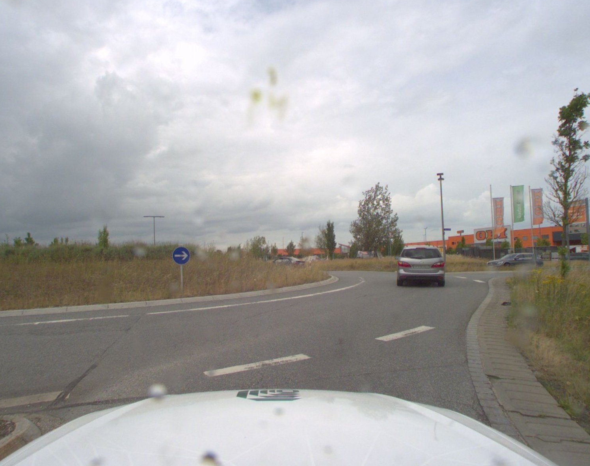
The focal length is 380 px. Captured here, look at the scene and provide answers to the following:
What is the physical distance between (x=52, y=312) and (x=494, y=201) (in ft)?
160

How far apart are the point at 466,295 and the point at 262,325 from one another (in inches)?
274

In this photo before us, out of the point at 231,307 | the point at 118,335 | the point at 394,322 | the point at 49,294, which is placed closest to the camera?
the point at 118,335

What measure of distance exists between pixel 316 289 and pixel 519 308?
6699mm

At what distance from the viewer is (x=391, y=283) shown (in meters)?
16.7

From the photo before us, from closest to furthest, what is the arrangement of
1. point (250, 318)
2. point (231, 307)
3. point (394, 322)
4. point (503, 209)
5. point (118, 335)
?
point (118, 335), point (394, 322), point (250, 318), point (231, 307), point (503, 209)

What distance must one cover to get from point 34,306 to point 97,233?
36.2ft

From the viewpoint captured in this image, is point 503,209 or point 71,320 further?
point 503,209

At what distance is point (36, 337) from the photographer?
6.38 meters

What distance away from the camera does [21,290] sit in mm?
11592

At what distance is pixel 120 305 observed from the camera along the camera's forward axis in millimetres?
9974

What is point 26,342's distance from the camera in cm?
596

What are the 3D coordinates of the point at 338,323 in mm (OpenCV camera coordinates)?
(824, 1753, 7525)

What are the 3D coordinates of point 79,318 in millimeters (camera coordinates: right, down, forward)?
(-4901, 1919, 8185)

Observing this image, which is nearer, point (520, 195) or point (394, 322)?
point (394, 322)

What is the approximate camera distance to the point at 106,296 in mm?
11603

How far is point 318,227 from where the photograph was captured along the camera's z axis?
78.3 m

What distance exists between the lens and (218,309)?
9233 millimetres

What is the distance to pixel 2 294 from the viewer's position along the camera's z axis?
1102 centimetres

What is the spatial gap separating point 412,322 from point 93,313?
7230 mm

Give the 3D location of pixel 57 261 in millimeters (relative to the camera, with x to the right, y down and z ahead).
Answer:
(-10257, 1230, 15609)

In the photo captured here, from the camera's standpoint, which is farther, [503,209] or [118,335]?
[503,209]

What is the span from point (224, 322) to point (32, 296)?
6283 millimetres
